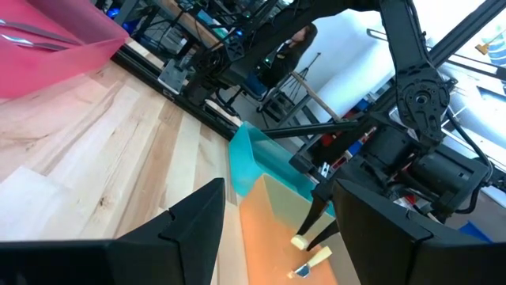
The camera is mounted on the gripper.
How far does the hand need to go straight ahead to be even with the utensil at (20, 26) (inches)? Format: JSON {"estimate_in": 11.2}
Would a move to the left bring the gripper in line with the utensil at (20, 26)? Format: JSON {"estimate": true}
